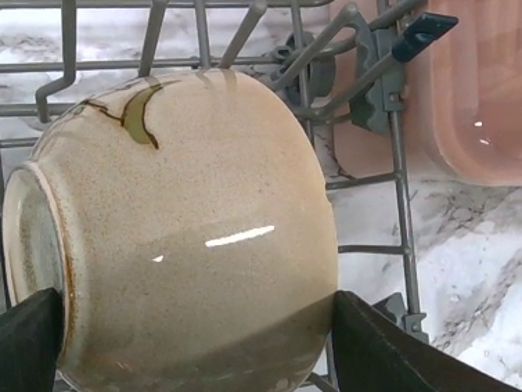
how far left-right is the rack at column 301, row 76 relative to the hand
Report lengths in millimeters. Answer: 43 right
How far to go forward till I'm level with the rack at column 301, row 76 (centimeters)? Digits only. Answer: 12.7
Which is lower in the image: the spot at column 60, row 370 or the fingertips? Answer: The spot at column 60, row 370.
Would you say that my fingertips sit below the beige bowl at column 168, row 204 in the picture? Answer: Yes.
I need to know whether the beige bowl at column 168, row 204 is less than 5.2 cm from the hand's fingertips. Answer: Yes.
